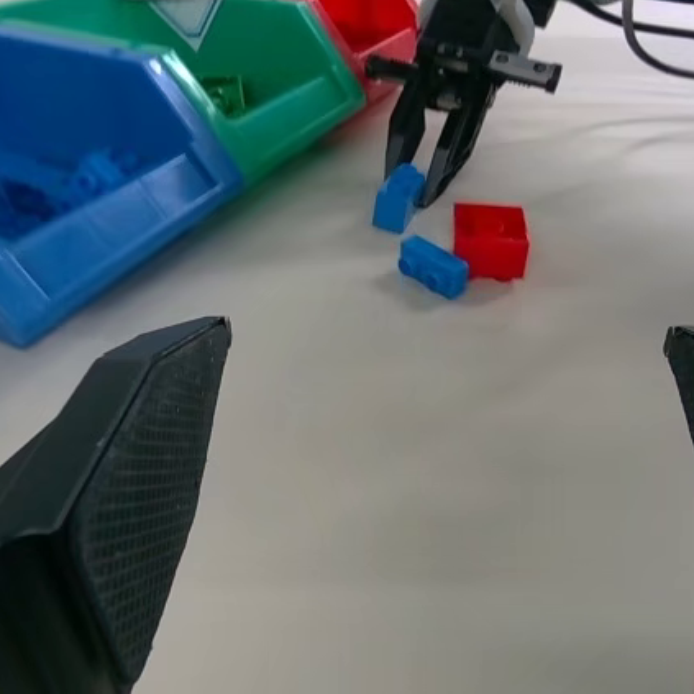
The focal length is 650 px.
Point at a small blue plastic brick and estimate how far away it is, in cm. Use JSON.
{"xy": [427, 263], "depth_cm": 26.6}
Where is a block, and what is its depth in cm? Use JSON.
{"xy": [493, 243], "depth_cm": 26.4}
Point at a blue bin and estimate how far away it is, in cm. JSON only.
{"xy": [45, 159], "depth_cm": 31.9}
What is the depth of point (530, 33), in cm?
35.4
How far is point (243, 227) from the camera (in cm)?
30.7
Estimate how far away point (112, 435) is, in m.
0.06
